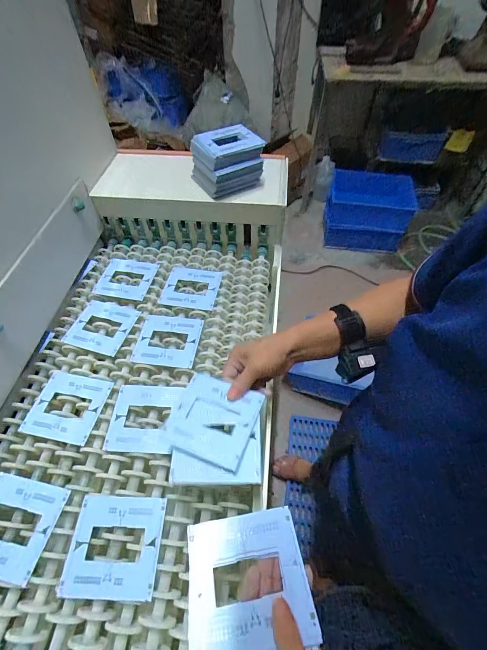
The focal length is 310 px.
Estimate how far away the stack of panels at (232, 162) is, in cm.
64.8
